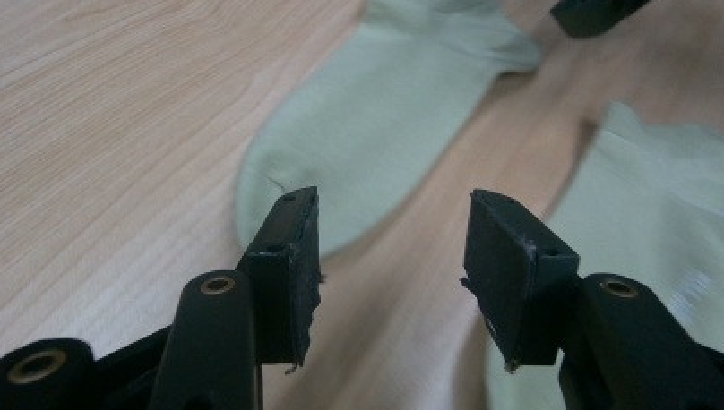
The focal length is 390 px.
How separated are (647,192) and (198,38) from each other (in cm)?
22.9

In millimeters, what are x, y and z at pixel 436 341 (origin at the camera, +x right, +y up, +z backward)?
(27, -50, -143)

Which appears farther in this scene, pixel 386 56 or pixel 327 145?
pixel 386 56

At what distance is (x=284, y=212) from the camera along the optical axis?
9.2cm

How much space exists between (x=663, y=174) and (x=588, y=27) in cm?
7.8

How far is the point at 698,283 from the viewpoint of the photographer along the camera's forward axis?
153mm

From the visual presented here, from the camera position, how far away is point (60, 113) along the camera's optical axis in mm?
171

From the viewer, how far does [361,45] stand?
0.21m

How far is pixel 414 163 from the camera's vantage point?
6.94 inches

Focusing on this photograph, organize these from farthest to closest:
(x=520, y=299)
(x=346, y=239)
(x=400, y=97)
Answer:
(x=400, y=97) → (x=346, y=239) → (x=520, y=299)

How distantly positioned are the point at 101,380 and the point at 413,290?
108 mm

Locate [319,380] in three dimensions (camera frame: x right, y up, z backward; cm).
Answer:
(-1.5, -6.1, -13.3)

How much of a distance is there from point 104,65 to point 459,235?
18.4cm

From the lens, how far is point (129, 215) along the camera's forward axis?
0.15 meters

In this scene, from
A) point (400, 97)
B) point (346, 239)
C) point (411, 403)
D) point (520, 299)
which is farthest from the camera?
point (400, 97)

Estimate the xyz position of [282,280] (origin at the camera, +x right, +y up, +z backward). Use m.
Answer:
(-0.015, -0.015, -0.075)

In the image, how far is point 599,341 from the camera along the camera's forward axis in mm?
61

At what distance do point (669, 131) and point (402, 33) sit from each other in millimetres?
142

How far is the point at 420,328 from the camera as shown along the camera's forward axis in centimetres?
14.4

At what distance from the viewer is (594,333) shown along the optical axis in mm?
63

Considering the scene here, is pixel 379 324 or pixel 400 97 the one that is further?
pixel 400 97

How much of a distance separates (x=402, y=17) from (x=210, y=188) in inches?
5.65

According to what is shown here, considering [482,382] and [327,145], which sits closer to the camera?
[482,382]
